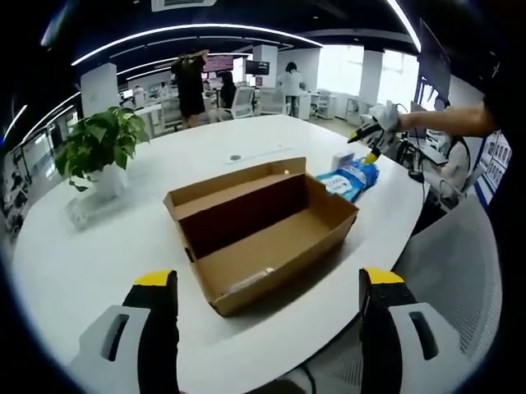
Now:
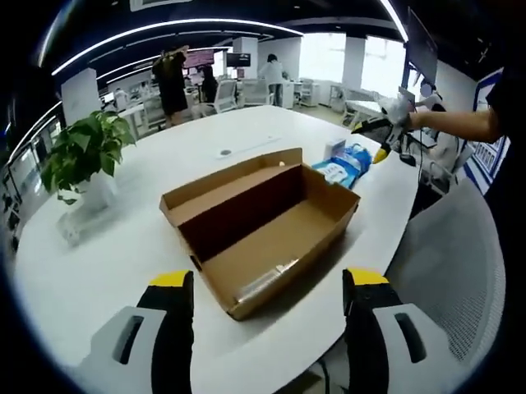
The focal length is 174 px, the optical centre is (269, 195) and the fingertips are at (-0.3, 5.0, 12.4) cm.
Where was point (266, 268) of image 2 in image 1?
[258, 269]
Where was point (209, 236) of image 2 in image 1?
[208, 234]
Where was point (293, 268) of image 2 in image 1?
[280, 271]
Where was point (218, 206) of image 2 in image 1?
[218, 206]
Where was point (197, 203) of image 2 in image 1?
[200, 201]
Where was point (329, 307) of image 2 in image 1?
[321, 311]
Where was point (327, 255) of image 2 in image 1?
[321, 263]
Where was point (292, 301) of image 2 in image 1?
[283, 303]
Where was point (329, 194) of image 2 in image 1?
[329, 205]
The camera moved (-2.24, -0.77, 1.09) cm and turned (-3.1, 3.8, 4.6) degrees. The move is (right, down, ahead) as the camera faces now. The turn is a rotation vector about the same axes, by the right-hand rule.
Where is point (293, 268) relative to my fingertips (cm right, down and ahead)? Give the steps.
In image 1: (280, 271)
Lens distortion: small
Corrected for the turn = (280, 271) rotated by (3.1, -3.8, -4.6) degrees = (274, 259)
Disparity in x = 274 - 293 = -19 px
Pixels from centre = 274 - 269 = 5 px
Depth = (focal length · move right - pixels from centre · move ahead) / disparity = (174 · (-2.24) - 5 · 1.09) / (-19) = (-389.76 - 5.45) / (-19) = -395.21 / (-19) = 20.8 cm
Right of the camera ≈ 3.1 cm
Down from the camera ≈ 9.3 cm
Offset = (right, down, depth) - fingertips = (3.1, 9.3, 20.8) - (-0.3, 5.0, 12.4) = (3.4, 4.3, 8.4) cm
Would closing now pinch that exact spot? no
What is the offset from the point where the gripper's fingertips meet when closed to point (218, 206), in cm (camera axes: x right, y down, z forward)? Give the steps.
In image 1: (218, 206)
Lens distortion: small
Corrected for the turn = (218, 206) rotated by (3.1, -3.8, -4.6) degrees = (206, 201)
Disparity in x = 206 - 218 = -12 px
Pixels from centre = 206 - 269 = -63 px
Depth = (focal length · move right - pixels from centre · move ahead) / disparity = (174 · (-2.24) - (-63) · 1.09) / (-12) = (-389.76 - (-68.67)) / (-12) = -321.09 / (-12) = 26.8 cm
Right of the camera ≈ -8.2 cm
Down from the camera ≈ 1.8 cm
Offset = (right, down, depth) - fingertips = (-8.2, 1.8, 26.8) - (-0.3, 5.0, 12.4) = (-7.9, -3.2, 14.4) cm
Would closing now pinch that exact spot? no
